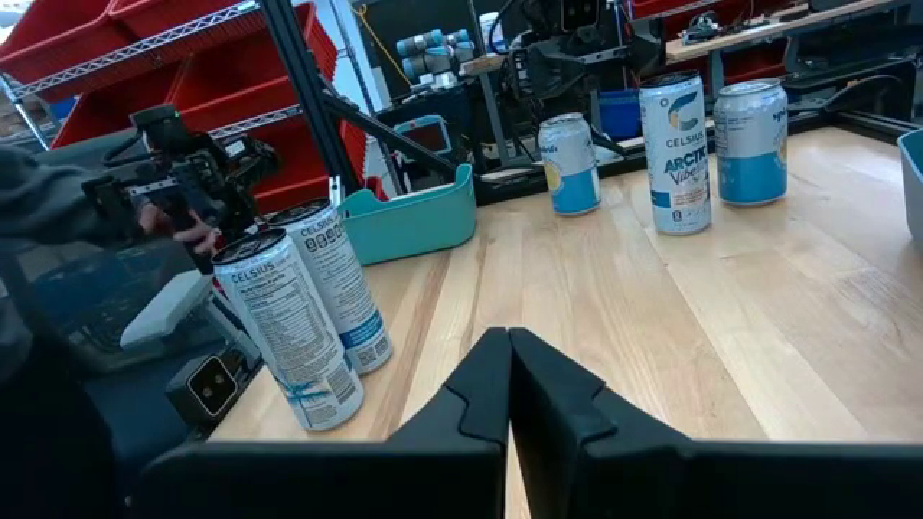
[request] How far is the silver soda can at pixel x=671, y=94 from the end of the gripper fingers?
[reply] 411 mm
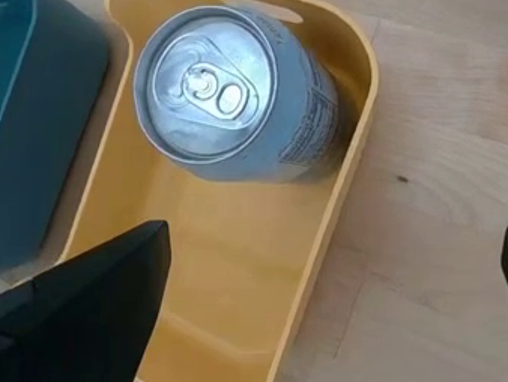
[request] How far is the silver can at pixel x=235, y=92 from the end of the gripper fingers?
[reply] 72 mm
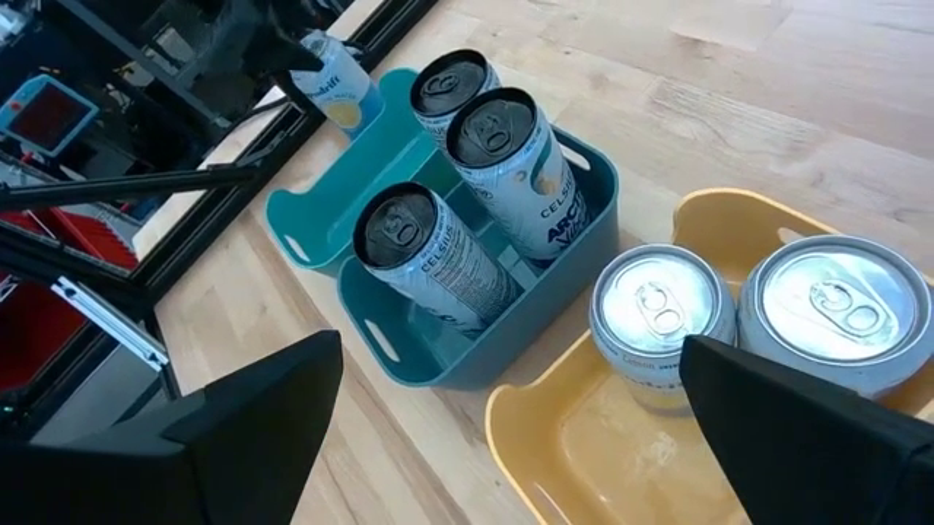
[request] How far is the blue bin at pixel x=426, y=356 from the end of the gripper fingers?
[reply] 288 mm
